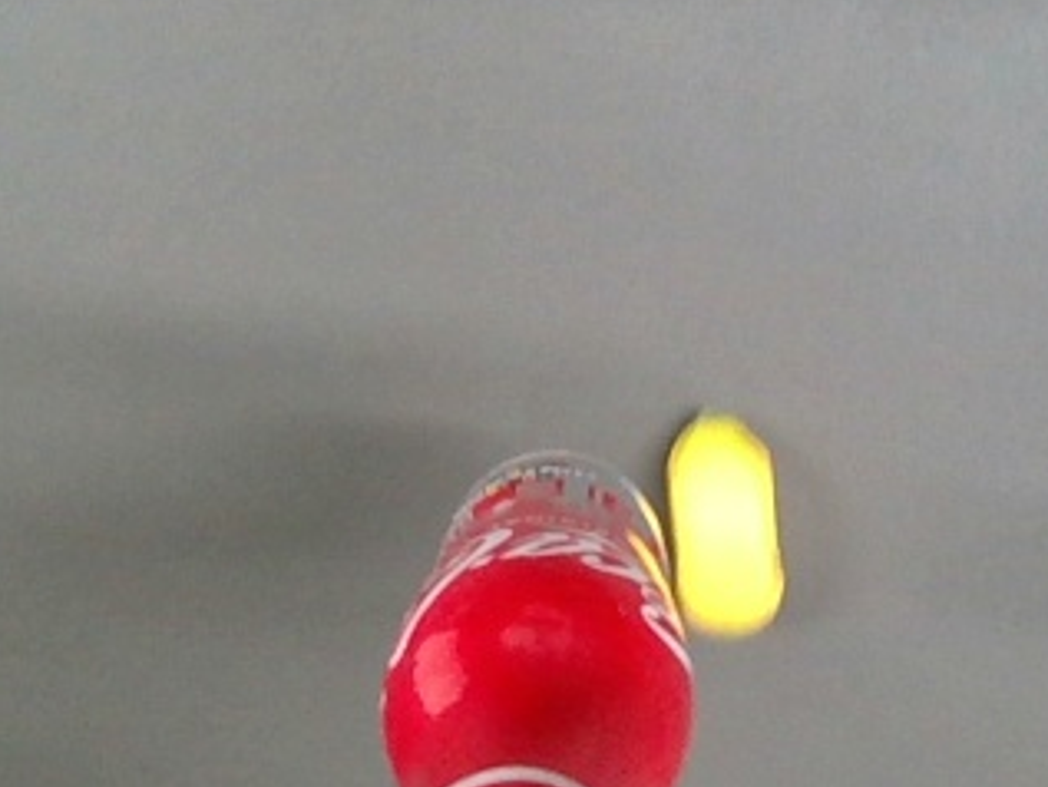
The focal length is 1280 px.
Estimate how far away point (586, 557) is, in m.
0.206
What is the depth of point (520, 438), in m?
0.524
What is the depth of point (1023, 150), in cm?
47.7
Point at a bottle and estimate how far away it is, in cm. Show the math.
Location: (540, 662)
Edge pixels: (388, 757), (685, 757)
Size in the image = 685 - 388 = 297 px
Actual size ≈ 4.5 cm
Distance = focal length * actual size / size in the image = 1280 * 4.5 / 297 = 19.4 cm
